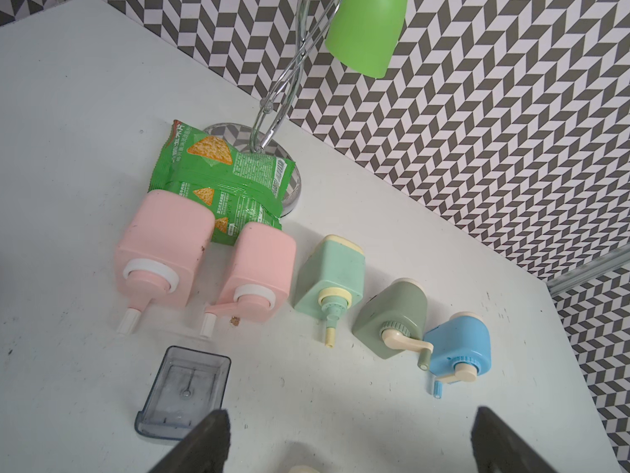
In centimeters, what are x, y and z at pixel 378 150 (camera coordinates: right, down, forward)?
(13.4, -16.2, 57.6)

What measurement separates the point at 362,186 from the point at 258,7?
312 millimetres

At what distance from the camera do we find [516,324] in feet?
1.915

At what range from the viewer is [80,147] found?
1.087 ft

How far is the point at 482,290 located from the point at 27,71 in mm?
780

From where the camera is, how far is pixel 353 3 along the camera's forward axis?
31.0 centimetres

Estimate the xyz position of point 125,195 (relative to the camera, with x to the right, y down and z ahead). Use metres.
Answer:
(-0.201, -0.039, 0.322)

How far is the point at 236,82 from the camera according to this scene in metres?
0.527

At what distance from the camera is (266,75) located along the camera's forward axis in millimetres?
510

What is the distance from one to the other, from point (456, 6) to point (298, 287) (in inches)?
16.98

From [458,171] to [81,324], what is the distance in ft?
2.081

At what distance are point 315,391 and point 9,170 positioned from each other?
0.351 meters

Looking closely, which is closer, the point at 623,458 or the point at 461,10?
the point at 461,10

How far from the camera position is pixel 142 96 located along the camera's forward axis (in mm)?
414

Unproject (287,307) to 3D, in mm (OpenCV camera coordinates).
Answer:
(-31, 82, 338)

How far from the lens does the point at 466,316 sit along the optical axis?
37.6 cm

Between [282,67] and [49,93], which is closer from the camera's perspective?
[49,93]

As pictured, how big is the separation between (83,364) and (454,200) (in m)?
0.672

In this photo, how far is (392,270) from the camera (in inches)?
18.73

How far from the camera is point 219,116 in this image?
0.464m

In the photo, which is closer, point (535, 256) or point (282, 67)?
point (282, 67)

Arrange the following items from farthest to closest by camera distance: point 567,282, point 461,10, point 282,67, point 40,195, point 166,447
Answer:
point 567,282 → point 282,67 → point 461,10 → point 40,195 → point 166,447

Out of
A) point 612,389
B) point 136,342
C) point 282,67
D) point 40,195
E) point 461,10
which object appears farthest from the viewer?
point 612,389
